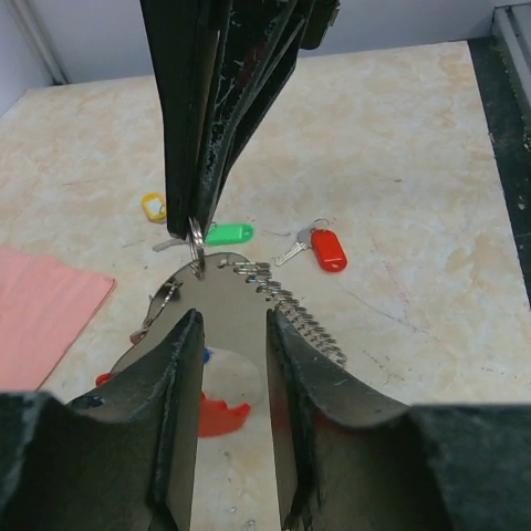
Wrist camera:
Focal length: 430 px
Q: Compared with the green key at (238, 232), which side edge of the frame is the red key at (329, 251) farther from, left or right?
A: left
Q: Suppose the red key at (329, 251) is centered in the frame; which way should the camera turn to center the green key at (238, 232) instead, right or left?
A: left
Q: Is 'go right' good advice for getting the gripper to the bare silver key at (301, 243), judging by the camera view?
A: yes
